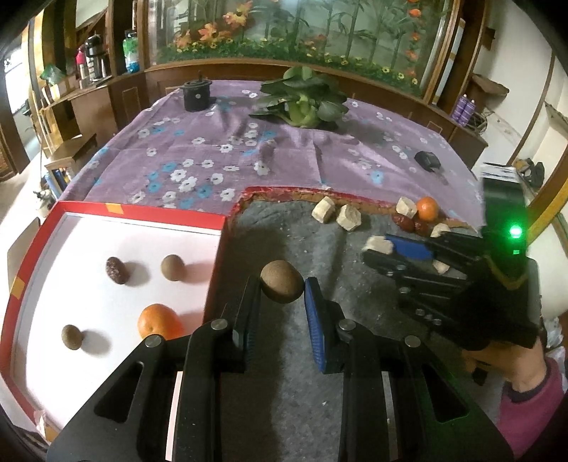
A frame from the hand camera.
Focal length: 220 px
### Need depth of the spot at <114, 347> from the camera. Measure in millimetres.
around 121 millimetres

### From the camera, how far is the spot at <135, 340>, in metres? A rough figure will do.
around 0.13 metres

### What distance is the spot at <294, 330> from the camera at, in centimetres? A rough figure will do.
around 16 centimetres

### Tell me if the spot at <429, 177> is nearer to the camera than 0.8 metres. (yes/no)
yes

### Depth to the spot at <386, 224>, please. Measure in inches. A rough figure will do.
around 10 inches

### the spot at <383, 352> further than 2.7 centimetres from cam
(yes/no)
yes

